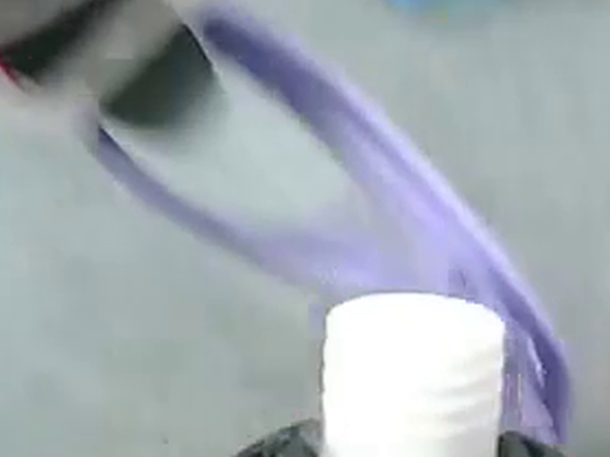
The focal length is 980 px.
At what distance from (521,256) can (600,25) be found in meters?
0.201

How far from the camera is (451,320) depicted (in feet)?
0.374

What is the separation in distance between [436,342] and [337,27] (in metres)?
0.476

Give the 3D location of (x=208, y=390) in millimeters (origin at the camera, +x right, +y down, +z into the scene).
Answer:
(-37, 63, 391)

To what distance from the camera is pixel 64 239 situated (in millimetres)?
454

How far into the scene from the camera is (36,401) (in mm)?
392

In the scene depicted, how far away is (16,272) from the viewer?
17.39 inches

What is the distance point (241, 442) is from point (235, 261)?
0.095 meters

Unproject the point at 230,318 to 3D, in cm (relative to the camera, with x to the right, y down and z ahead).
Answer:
(-3.0, 3.7, 41.8)

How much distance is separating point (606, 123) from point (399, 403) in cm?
42.4

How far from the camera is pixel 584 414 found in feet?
1.223

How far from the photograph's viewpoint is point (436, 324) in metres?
0.113

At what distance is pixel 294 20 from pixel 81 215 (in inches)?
7.16

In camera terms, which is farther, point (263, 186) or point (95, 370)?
point (263, 186)

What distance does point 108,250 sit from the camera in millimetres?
449

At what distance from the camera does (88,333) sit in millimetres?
415

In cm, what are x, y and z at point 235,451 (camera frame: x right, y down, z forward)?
(-2.6, 8.2, 37.0)

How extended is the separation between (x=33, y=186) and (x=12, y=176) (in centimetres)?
1.3

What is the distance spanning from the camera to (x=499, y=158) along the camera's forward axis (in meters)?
0.486

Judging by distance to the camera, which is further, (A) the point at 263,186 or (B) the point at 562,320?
(A) the point at 263,186
